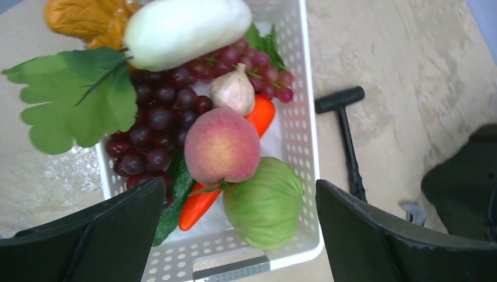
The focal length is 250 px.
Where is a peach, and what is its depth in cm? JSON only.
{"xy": [221, 141], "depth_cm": 20.5}
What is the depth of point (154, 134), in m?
0.237
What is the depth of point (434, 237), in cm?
6.8
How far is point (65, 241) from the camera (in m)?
0.069
